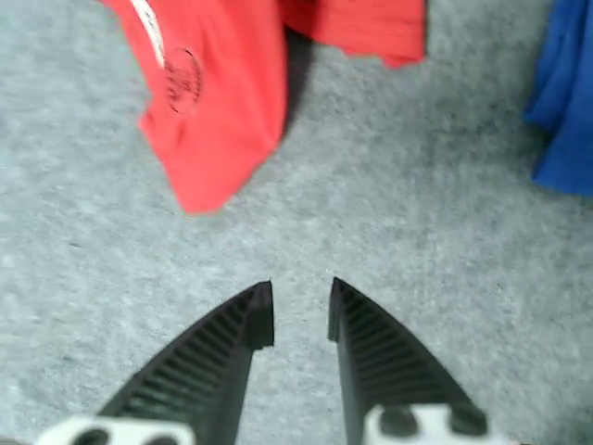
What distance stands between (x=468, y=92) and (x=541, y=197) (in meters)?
0.06

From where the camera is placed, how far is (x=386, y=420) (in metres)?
0.07

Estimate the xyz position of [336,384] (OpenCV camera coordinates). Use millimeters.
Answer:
(24, 93, 243)

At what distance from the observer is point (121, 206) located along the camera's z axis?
0.26 meters

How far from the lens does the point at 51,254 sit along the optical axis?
0.28 m

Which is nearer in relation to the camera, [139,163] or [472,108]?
[472,108]

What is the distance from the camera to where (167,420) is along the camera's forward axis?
0.261 ft

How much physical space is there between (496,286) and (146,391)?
0.606ft

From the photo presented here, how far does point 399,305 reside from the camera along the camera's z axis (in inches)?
8.96

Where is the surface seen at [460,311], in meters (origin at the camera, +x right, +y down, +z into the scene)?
(0.087, 0.046, 0.220)

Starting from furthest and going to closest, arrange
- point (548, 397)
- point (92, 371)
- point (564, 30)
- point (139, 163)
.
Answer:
point (92, 371)
point (139, 163)
point (548, 397)
point (564, 30)

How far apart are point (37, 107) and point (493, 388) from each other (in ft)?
1.03

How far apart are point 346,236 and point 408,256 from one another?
34 millimetres

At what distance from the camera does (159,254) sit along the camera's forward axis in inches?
10.17

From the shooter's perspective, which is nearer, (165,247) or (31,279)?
(165,247)

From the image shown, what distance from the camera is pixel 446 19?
0.665 ft

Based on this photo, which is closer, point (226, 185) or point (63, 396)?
point (226, 185)

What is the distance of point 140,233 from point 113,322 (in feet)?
0.21

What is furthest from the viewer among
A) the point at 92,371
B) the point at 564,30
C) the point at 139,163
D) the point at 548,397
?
the point at 92,371

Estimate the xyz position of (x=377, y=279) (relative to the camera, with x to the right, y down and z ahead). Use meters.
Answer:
(0.045, 0.031, 0.228)

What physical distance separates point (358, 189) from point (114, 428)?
0.565ft

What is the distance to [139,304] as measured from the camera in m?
0.27

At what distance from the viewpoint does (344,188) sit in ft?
0.74
